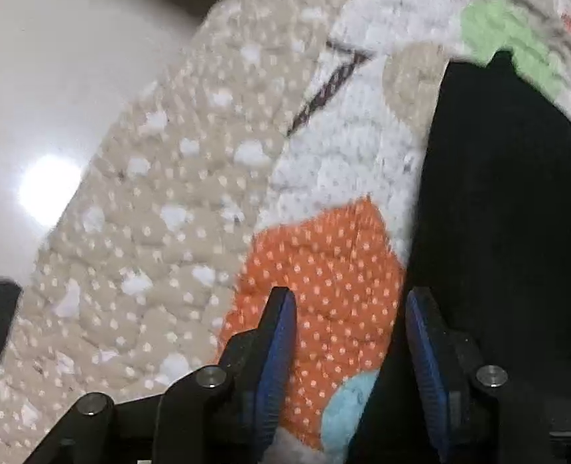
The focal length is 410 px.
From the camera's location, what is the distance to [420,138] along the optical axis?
0.18 meters

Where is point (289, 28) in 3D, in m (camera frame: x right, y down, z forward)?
(-0.001, -0.104, 0.192)

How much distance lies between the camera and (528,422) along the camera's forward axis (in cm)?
5.9

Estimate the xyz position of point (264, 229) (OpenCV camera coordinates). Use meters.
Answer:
(-0.008, -0.001, 0.153)

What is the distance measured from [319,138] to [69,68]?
493mm

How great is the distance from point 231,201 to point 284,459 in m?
0.10

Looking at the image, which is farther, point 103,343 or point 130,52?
point 130,52

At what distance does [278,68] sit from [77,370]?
15.9 centimetres

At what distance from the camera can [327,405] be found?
5.38 inches

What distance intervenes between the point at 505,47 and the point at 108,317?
0.879 feet

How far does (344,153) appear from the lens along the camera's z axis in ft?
0.55

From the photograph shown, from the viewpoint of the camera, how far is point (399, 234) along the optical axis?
16.1 centimetres

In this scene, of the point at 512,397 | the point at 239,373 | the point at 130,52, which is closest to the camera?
the point at 512,397

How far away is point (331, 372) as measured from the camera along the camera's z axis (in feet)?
0.46

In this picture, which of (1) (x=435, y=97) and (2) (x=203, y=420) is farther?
(1) (x=435, y=97)

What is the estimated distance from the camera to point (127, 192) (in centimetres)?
16.7

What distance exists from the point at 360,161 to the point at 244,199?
0.05m

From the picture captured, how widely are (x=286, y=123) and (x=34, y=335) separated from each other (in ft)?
0.48

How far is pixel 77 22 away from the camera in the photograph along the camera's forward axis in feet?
1.64

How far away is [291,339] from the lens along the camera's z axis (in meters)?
0.12

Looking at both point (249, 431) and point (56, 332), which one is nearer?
point (249, 431)

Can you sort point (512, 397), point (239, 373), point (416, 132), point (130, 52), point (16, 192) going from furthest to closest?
point (130, 52)
point (16, 192)
point (416, 132)
point (239, 373)
point (512, 397)

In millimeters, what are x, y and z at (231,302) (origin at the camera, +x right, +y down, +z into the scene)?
(-20, 25, 144)
